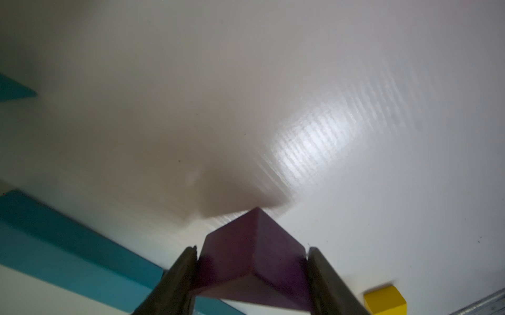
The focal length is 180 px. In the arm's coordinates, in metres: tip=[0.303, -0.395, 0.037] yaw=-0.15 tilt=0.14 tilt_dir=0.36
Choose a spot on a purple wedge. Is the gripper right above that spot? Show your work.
Purple wedge: at (253, 254)
Where the gripper would land: (252, 256)
Offset right in the picture ≈ -0.002 m
Offset up in the picture ≈ 0.026 m
Picture right, in the arm's axes = (cos(yaw), sin(yaw)) = (cos(-0.15), sin(-0.15)) = (0.989, -0.149)
Picture up, in the arm's axes = (-sin(yaw), cos(yaw)) = (0.149, 0.989)
Move = offset right × picture right + offset up × picture up = -0.002 × (0.989, -0.149) + 0.026 × (0.149, 0.989) = (0.002, 0.026) m
Target = tip + move = (0.303, -0.395) + (0.002, 0.026) = (0.305, -0.369) m
Distance to move = √(0.002² + 0.026²) = 0.026 m
Lined up (within 0.02 m)? 0.026 ≥ 0.02, so no
